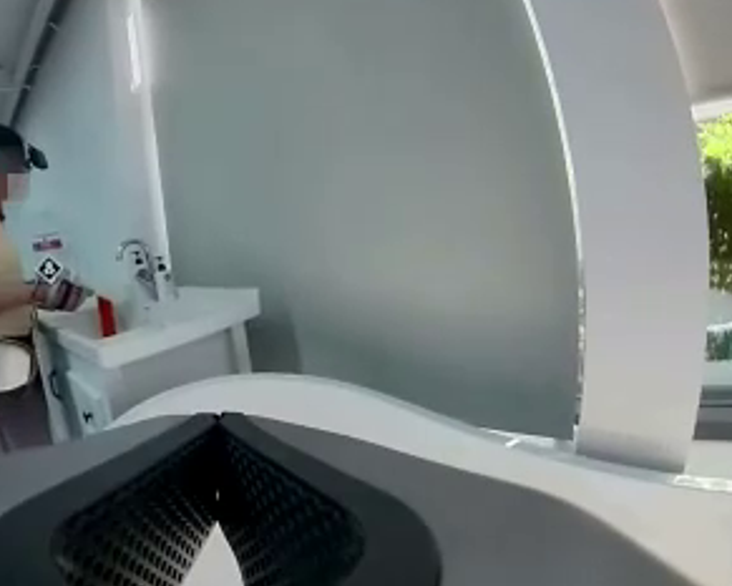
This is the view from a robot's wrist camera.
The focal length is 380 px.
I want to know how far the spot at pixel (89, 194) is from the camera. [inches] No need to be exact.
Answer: 68 in
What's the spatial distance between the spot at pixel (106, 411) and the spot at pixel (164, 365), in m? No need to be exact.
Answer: 0.18 m
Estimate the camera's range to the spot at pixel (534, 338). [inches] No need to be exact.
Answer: 35 in
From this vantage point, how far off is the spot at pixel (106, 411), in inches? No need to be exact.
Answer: 30 in
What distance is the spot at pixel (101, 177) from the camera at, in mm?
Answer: 1580 mm
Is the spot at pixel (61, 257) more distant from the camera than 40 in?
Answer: yep
